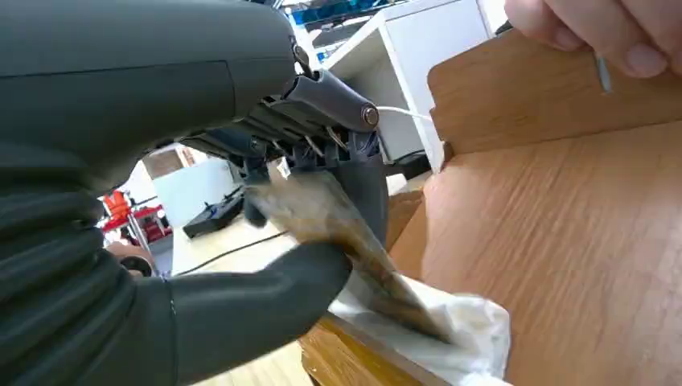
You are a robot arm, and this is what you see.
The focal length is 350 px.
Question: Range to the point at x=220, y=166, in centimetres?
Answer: approximately 159.7 centimetres

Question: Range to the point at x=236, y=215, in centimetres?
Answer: approximately 101.7 centimetres

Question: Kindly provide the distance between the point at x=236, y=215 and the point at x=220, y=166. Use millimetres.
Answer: approximately 664 millimetres

